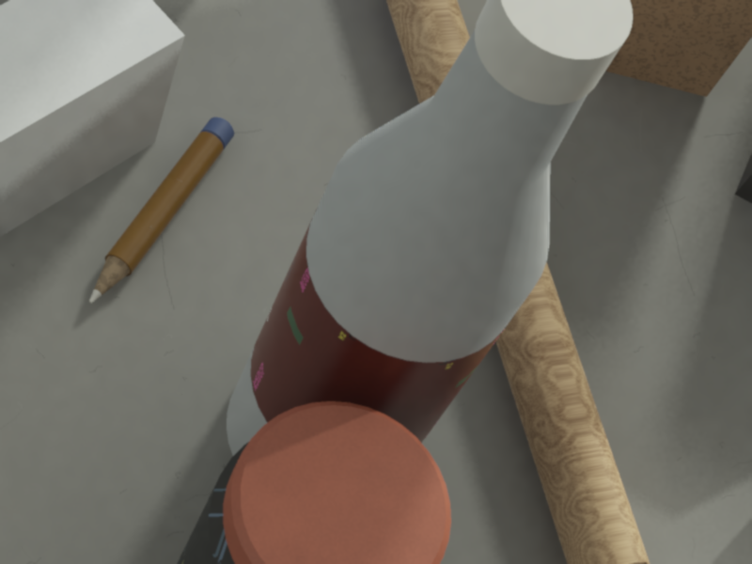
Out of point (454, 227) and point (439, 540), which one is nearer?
point (454, 227)

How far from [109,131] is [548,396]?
0.548 feet

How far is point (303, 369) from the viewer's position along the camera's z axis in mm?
476

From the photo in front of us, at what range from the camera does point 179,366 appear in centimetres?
55.7

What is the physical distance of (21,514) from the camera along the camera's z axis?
0.520 m

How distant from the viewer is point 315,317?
455mm

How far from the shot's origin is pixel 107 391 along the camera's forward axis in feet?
1.793

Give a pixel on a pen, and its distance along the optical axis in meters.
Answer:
(164, 204), 0.572 meters

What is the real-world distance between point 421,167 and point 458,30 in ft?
0.744

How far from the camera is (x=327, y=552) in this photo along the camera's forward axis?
43.1 cm

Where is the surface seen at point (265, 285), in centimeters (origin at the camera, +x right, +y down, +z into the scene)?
(-3.7, 0.1, 58.0)

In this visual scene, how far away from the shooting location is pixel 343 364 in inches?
18.07

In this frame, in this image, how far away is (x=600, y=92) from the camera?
658mm

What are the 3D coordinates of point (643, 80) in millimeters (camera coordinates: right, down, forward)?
(104, -78, 665)

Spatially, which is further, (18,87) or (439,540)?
(18,87)

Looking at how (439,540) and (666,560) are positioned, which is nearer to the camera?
(439,540)

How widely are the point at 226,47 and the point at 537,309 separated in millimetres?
152

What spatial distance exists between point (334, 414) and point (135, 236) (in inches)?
5.59
